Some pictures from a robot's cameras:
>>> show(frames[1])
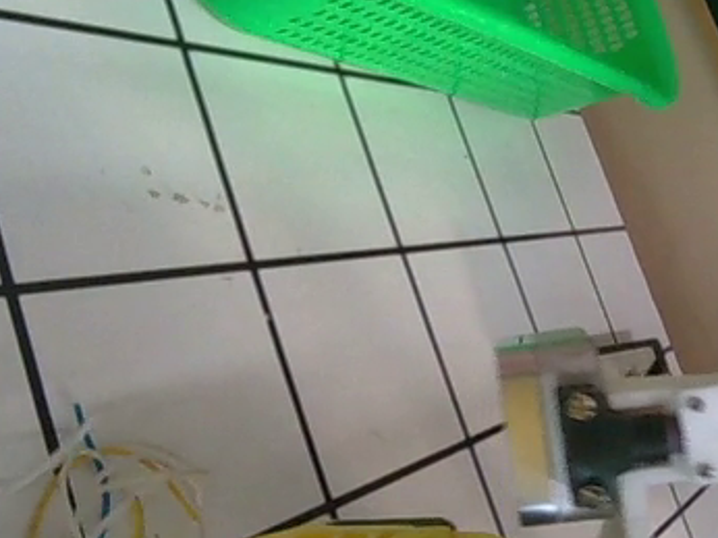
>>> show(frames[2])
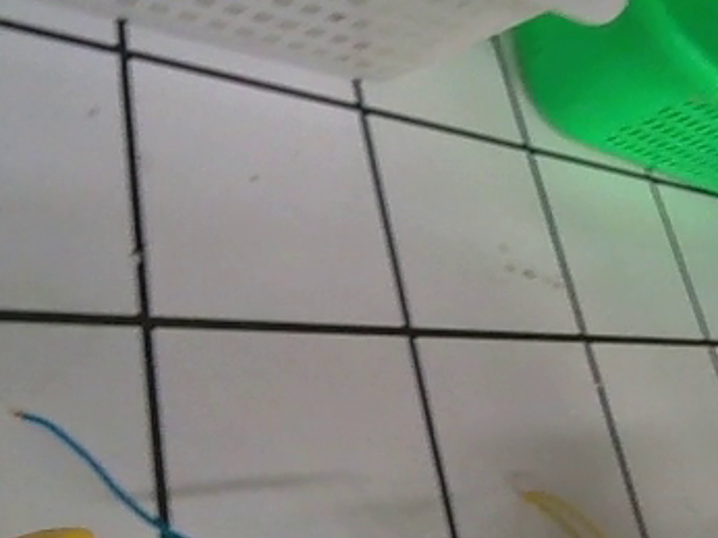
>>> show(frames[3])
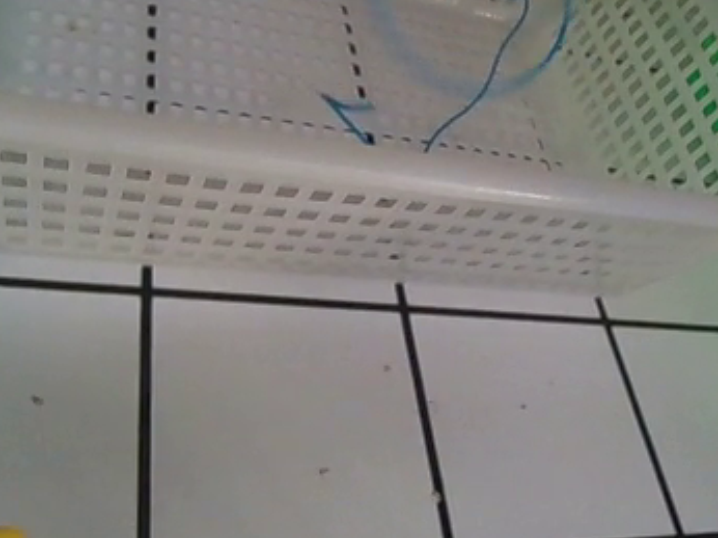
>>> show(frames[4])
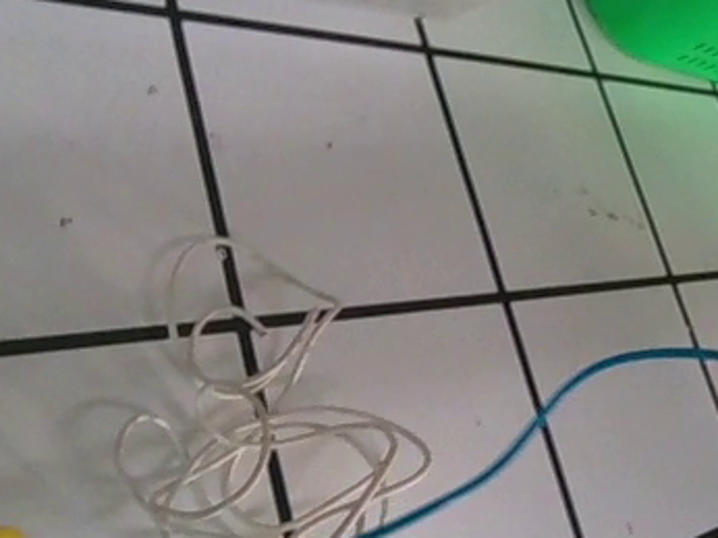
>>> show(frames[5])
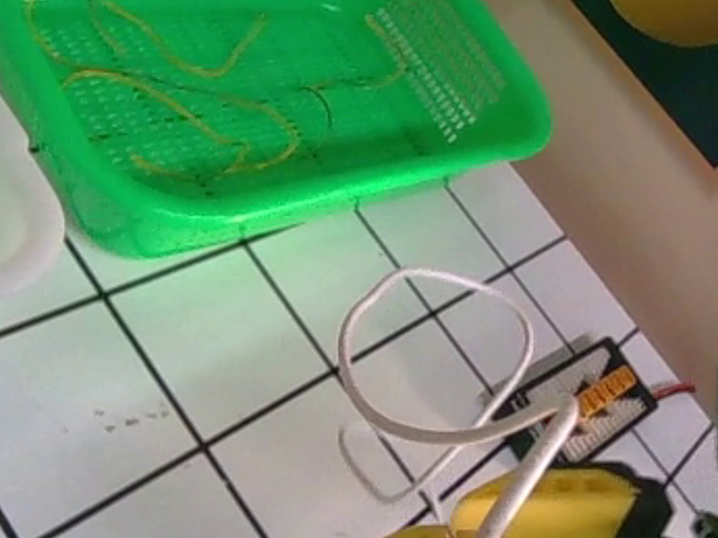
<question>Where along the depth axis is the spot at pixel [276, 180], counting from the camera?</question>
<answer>56.4 centimeters</answer>
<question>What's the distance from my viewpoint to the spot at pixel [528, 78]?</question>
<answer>61.9 centimeters</answer>
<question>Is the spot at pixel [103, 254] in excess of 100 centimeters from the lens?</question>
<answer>No</answer>
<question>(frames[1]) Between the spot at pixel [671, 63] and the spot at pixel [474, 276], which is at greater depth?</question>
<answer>The spot at pixel [671, 63]</answer>
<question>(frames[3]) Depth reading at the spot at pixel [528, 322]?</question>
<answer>35.0 centimeters</answer>
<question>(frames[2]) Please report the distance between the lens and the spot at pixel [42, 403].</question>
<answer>22.5 centimeters</answer>
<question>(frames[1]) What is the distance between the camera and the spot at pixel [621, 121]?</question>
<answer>70.1 centimeters</answer>
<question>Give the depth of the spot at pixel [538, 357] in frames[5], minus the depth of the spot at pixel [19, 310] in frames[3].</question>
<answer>32.1 centimeters</answer>
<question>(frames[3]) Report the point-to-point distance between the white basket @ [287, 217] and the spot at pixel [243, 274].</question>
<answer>6.2 centimeters</answer>
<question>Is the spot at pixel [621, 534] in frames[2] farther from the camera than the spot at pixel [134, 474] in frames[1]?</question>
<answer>Yes</answer>
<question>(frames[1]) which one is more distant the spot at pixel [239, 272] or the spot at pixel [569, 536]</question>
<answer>The spot at pixel [569, 536]</answer>
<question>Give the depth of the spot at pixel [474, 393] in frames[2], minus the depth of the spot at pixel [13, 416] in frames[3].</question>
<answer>5.2 centimeters</answer>
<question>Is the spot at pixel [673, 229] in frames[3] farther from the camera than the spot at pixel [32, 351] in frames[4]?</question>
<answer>Yes</answer>
